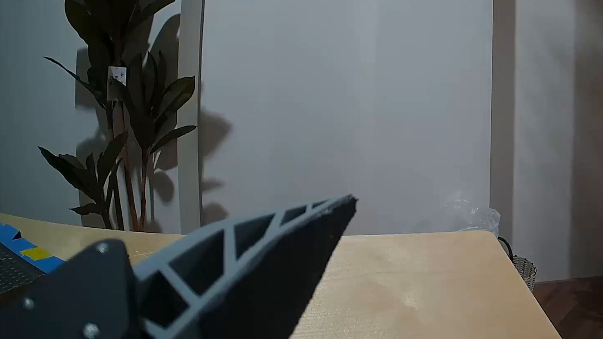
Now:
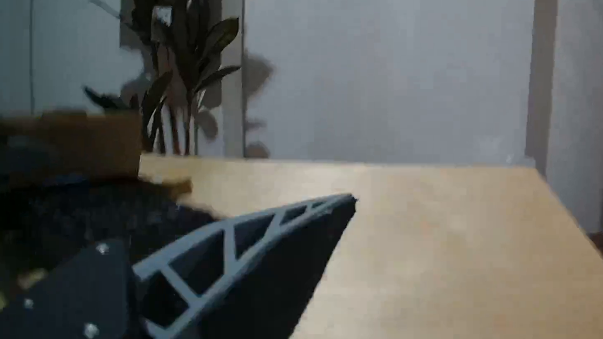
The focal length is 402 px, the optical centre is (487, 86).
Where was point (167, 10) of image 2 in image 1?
[122, 70]
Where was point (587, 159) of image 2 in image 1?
[552, 206]
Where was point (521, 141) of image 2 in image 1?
[485, 193]
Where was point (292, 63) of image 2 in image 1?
[249, 121]
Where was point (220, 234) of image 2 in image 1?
on the gripper
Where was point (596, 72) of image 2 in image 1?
[556, 118]
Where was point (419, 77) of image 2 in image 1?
[380, 131]
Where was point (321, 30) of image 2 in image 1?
[279, 87]
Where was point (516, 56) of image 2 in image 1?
[476, 107]
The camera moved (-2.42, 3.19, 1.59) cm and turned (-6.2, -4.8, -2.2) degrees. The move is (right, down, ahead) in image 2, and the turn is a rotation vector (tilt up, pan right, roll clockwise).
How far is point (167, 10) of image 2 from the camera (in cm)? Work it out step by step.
Same point in image 1: (122, 70)
Lens distortion: too large to triangulate
Depth by eye ≈ 138.1 cm
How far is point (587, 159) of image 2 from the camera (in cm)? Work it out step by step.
Same point in image 1: (552, 206)
Lens distortion: small
With the camera's turn undone = (552, 206) rotated by (6.2, 4.8, 2.2) degrees = (581, 164)
Disparity in x = 581 - 587 = -6 px, too small to triangulate
Depth by eye ≈ 201.5 cm
